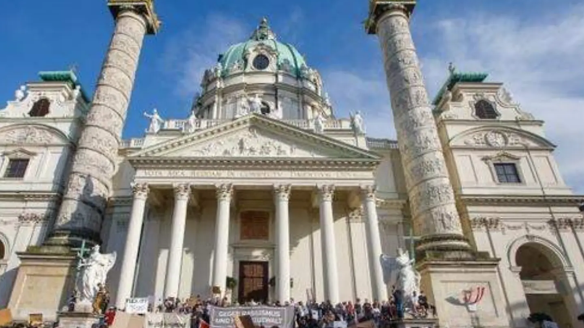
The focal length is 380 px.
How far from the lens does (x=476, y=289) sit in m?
18.1

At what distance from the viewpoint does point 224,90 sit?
3392 cm

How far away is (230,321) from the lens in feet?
41.2

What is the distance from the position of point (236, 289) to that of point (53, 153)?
47.6ft

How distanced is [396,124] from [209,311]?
16.1 meters

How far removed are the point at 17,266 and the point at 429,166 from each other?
75.0 ft

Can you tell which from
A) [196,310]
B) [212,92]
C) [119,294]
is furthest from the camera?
[212,92]

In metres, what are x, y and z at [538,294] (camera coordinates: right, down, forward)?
(13.79, 7.36, 23.33)

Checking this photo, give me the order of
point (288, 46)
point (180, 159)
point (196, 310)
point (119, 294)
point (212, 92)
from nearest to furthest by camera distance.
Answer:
point (196, 310) < point (119, 294) < point (180, 159) < point (212, 92) < point (288, 46)

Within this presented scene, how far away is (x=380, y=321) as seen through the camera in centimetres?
1465

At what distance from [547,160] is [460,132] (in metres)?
5.16

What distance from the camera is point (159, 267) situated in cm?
2052

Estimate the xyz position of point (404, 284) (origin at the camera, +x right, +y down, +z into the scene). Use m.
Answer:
(4.14, 4.46, 14.93)

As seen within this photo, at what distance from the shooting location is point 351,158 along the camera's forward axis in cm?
2022

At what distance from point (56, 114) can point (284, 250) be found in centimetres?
1882

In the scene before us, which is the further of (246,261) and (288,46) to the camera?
(288,46)

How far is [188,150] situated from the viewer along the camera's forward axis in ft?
67.3

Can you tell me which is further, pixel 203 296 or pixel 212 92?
pixel 212 92

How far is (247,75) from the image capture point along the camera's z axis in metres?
34.6

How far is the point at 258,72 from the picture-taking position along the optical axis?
3488 centimetres

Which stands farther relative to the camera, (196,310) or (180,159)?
(180,159)

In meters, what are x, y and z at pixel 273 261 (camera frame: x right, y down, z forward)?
(-1.08, 5.51, 21.85)

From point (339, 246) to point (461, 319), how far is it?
6.90 m
